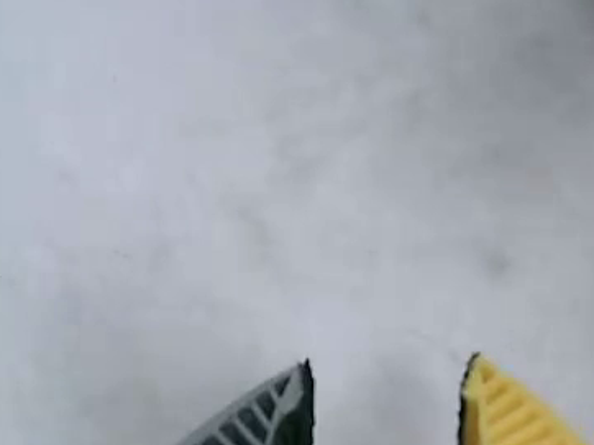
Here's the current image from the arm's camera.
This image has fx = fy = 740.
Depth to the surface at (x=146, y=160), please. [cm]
about 24.1 cm
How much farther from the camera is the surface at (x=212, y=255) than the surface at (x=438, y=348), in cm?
about 4.2 cm
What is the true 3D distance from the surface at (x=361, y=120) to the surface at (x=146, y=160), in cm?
about 7.3 cm
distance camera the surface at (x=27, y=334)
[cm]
about 24.4 cm
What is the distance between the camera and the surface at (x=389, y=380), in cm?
about 18.6 cm
